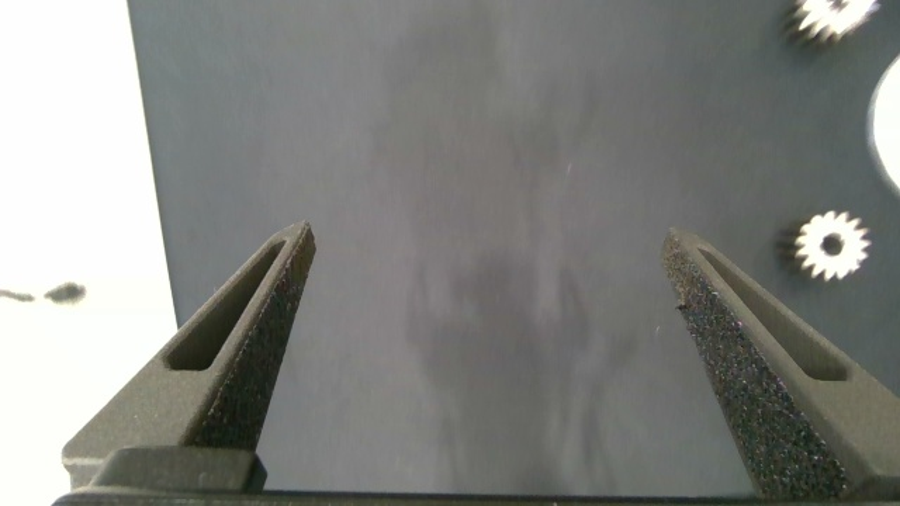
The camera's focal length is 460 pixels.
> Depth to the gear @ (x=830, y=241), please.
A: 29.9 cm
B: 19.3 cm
A
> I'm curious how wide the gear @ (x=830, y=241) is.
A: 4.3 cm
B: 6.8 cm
A
